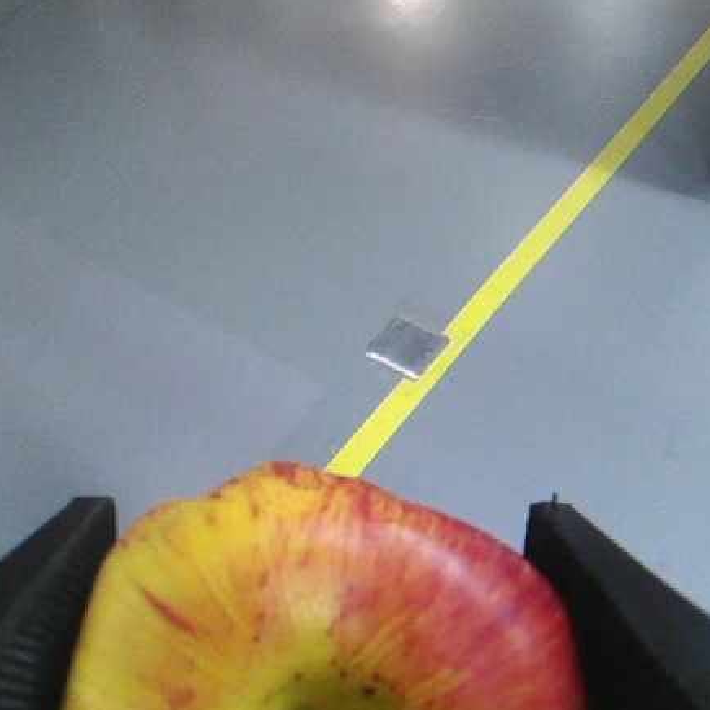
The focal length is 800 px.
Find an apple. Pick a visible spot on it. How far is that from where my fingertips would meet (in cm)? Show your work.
Where the fingertips would meet: at (327, 555), depth ≈ 12.0 cm
Apple: at (300, 619), depth ≈ 9.5 cm
Forward = object depth - fingertip depth = 9.5 - 12.0 = -2.5 cm
Right of the fingertips ≈ -0.3 cm
Down from the fingertips ≈ 0.1 cm
Straight-line distance = √(forward² + right² + down²) = √((-2.5)² + (-0.3)² + 0.1²) = 2.5 cm
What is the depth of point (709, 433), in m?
1.254
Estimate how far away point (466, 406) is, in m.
1.355
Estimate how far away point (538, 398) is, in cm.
134.3
